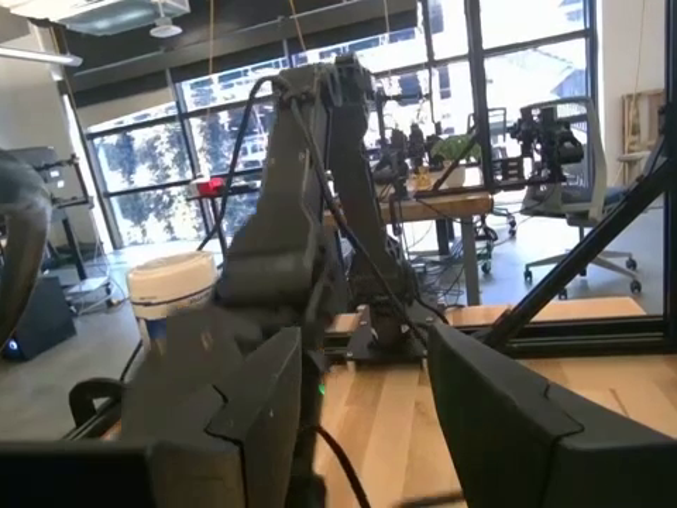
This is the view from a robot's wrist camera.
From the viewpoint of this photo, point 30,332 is 3.13 m away.
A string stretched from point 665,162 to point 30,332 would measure 3.70 m.
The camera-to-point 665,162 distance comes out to 0.51 m.
